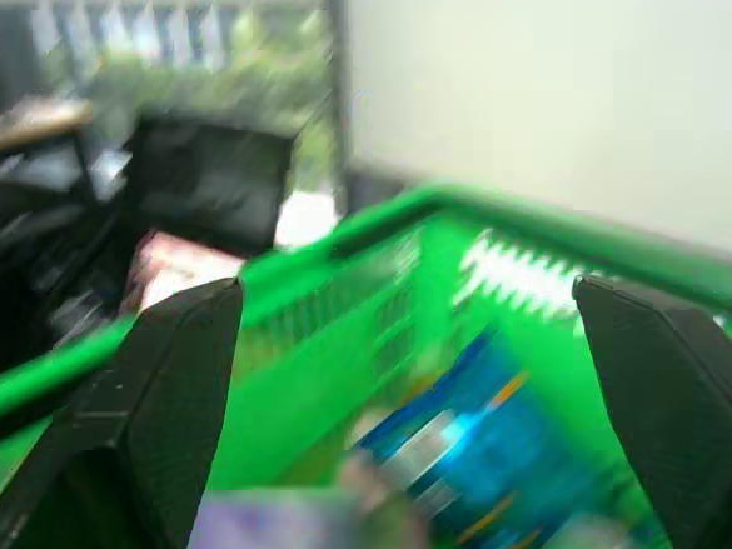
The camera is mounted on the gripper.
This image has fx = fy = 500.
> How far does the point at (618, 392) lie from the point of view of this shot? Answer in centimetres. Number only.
8.6
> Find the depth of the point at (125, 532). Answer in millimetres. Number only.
65
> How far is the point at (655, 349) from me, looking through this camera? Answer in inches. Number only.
3.0
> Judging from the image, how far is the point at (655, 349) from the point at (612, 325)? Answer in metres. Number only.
0.014
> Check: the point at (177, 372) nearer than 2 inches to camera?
Nope
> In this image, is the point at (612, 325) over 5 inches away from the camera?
Nope
